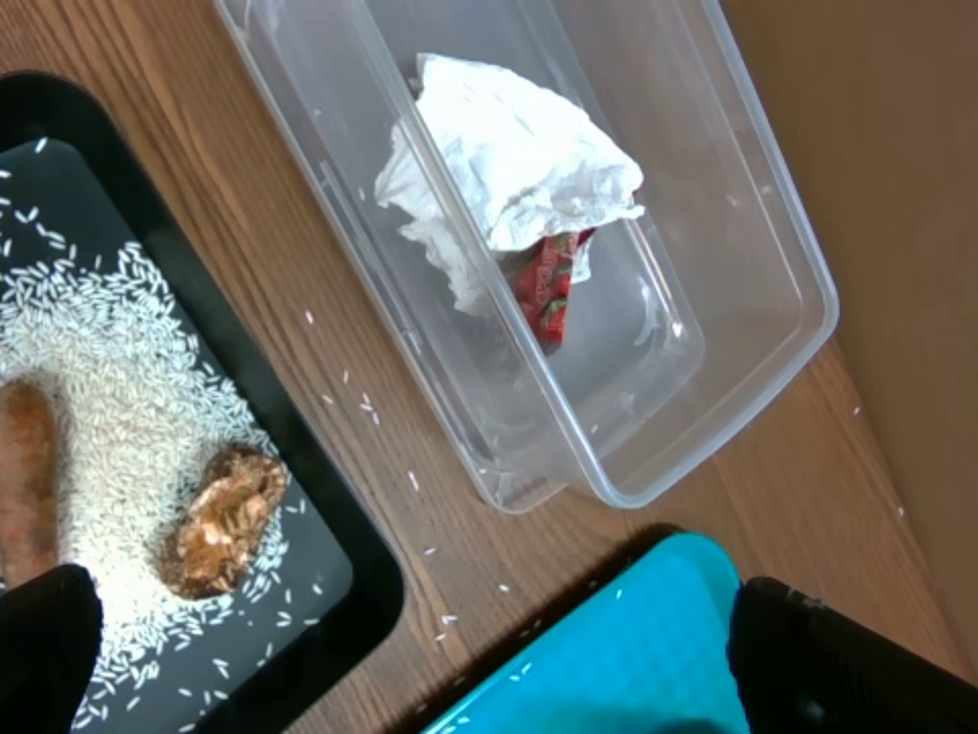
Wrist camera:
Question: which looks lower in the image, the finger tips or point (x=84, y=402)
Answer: The finger tips.

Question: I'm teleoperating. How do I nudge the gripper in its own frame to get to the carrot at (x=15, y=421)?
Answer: 14.9cm to the left, 5.3cm down, 14.0cm forward.

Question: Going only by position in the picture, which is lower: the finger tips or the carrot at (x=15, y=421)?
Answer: The finger tips.

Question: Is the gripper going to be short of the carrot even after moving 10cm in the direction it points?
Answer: Yes.

